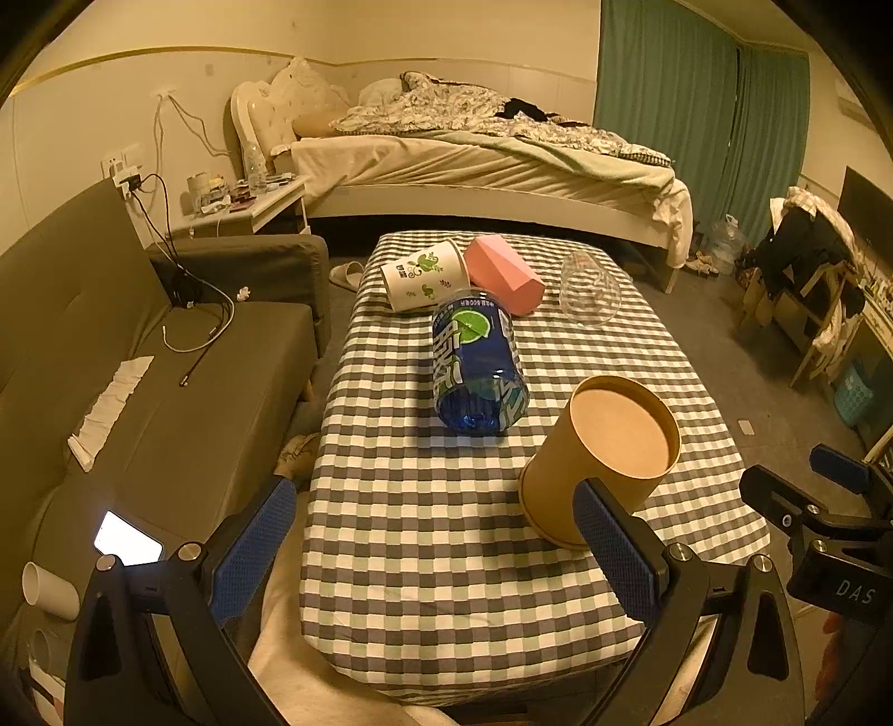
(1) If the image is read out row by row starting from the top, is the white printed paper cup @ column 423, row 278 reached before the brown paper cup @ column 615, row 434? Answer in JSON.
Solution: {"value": "yes"}
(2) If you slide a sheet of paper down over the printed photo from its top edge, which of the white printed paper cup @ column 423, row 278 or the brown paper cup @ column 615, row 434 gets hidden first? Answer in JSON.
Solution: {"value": "the white printed paper cup"}
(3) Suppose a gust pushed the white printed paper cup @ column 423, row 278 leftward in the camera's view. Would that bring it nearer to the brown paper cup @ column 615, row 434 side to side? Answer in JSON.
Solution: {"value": "no"}
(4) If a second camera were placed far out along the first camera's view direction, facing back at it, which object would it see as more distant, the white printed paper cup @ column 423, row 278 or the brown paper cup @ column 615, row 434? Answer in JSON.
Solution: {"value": "the brown paper cup"}
